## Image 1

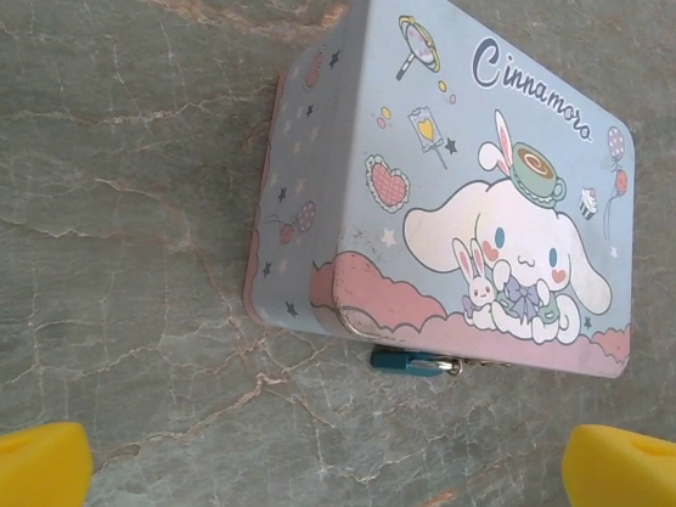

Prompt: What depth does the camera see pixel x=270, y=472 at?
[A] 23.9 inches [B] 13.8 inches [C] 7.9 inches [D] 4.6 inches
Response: [C]

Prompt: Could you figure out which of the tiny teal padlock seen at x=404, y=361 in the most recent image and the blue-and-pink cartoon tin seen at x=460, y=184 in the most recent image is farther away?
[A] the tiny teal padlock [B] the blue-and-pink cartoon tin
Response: [A]

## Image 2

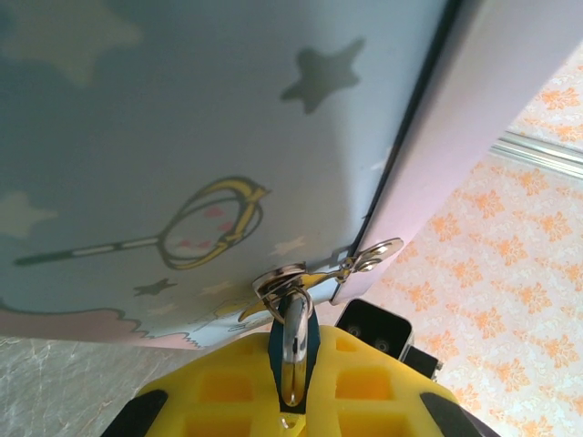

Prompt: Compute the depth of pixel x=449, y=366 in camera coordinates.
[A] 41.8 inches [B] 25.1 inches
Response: [B]

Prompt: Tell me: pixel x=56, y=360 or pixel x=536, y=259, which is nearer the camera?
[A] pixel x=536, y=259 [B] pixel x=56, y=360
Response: [B]

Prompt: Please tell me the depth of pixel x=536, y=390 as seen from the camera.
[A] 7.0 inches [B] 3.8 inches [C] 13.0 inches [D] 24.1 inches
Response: [D]

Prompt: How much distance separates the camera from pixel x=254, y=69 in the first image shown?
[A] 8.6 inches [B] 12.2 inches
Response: [A]

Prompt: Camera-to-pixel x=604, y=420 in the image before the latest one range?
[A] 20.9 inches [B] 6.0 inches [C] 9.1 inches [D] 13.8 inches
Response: [D]

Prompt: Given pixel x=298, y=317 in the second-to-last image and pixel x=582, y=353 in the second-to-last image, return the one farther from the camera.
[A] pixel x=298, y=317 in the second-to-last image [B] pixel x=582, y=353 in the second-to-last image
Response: [B]

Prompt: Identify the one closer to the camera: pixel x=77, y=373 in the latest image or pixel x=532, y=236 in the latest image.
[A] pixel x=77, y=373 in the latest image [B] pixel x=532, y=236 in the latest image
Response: [A]

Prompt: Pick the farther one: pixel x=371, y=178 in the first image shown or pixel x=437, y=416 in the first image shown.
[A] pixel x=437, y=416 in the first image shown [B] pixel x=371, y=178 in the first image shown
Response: [A]

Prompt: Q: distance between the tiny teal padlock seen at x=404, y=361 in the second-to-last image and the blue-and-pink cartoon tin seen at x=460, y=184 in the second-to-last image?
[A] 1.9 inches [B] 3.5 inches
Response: [B]

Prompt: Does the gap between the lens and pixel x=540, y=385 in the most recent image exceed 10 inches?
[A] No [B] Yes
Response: [B]

